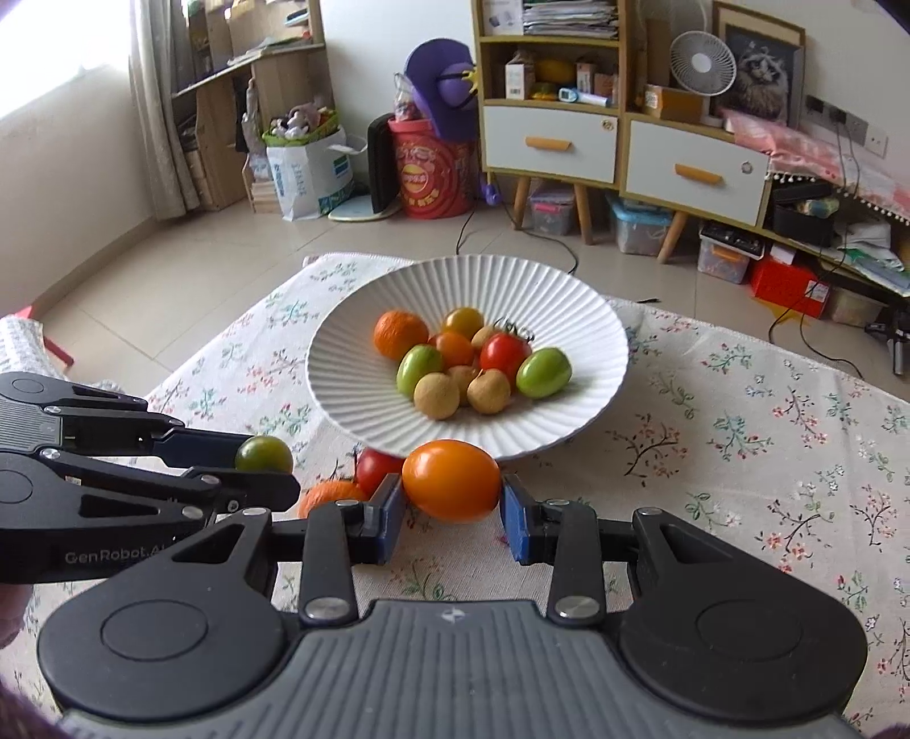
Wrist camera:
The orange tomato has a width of 3.4 cm.
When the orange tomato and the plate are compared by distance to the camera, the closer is the orange tomato.
